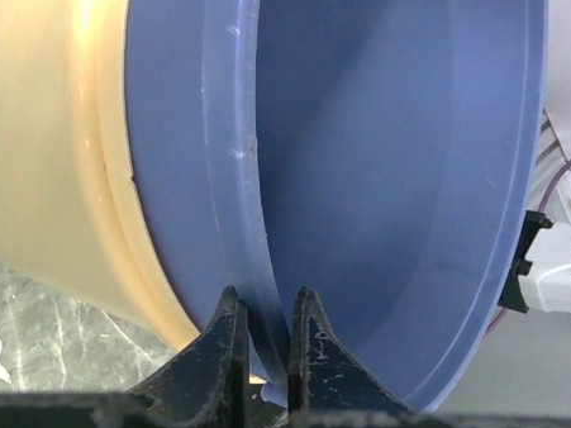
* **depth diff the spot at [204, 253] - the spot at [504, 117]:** -5.1 in
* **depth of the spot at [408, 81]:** 10.5 in
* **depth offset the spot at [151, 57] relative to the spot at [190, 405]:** 2.2 in
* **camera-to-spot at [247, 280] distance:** 4.9 in
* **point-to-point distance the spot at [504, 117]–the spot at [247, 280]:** 7.4 in
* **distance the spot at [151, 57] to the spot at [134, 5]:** 0.6 in
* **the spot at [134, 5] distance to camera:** 5.2 in
